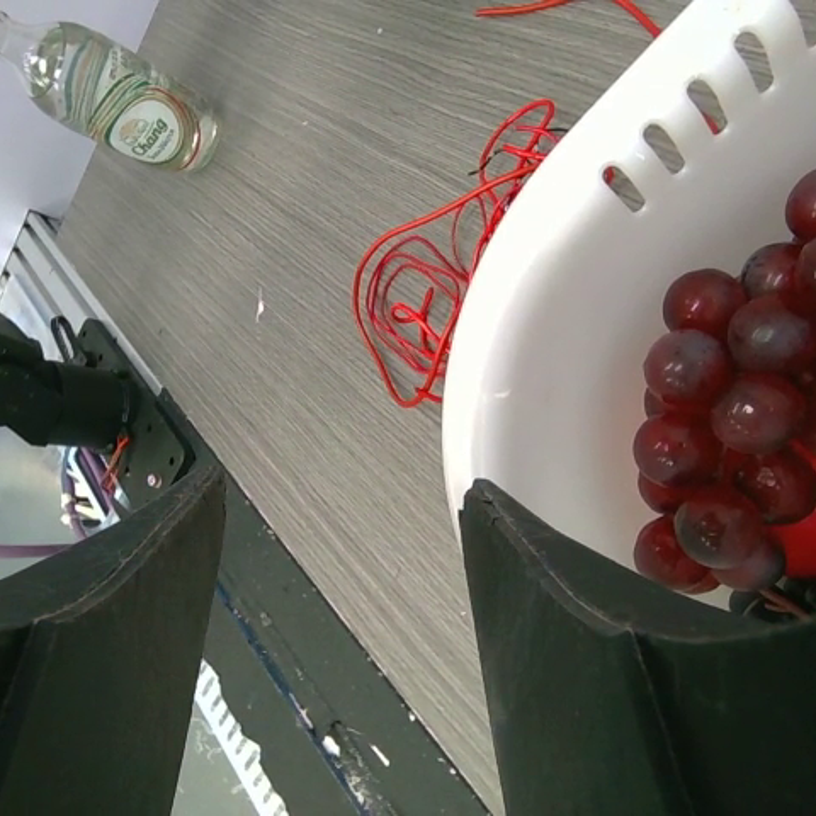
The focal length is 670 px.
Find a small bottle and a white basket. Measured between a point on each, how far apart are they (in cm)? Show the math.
Small bottle: at (99, 89), depth ≈ 43.2 cm
White basket: at (560, 323), depth ≈ 16.8 cm
Offset in the image plane ≈ 28.7 cm
Depth offset = 43.2 - 16.8 = 26.4 cm
Distance = √(offset in the image plane² + depth offset²) = √(28.7² + 26.4²) = 39.0 cm
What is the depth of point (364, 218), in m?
0.395
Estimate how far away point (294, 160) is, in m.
0.443
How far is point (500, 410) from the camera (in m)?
0.164
